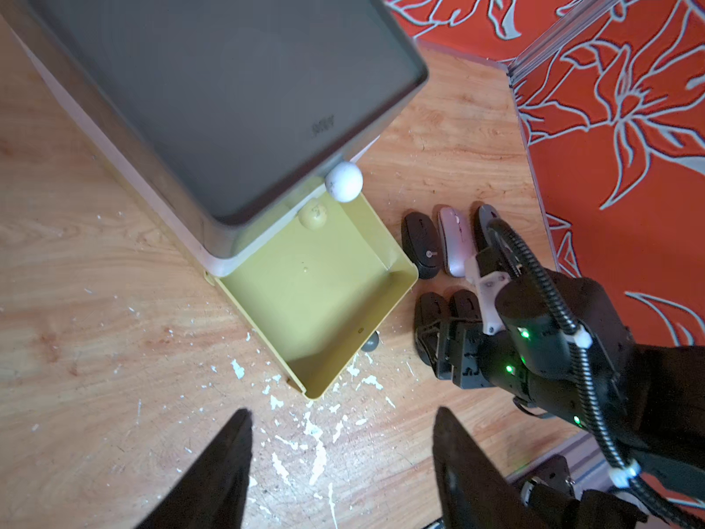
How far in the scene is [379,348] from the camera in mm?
412

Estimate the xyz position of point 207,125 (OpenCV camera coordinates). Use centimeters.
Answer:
(-7.4, -6.6, 14.6)

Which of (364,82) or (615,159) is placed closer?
(364,82)

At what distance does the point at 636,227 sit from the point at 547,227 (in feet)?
0.459

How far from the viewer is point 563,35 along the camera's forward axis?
0.632m

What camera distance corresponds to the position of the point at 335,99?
188mm

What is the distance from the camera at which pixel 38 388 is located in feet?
0.830

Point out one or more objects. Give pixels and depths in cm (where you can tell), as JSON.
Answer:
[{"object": "white knob", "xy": [343, 181], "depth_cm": 20.8}, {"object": "dark grey mouse", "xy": [484, 220]}, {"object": "grey knob", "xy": [371, 340], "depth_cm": 37.0}, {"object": "ribbed black mouse", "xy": [422, 245], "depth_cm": 45.4}, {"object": "glossy pinkish-silver mouse", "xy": [457, 240], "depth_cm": 49.0}, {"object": "yellowish knob", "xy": [313, 214]}]

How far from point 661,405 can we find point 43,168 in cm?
55.7

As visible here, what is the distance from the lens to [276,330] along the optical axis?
0.353 metres

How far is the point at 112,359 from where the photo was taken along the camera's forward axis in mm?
279

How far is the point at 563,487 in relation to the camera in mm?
507

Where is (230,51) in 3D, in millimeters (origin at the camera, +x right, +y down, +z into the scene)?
(-68, -111, 159)

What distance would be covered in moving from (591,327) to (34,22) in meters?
0.345

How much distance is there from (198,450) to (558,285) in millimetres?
360

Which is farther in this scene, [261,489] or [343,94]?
[261,489]

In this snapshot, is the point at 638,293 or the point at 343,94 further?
the point at 638,293

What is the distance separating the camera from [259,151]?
0.157 metres
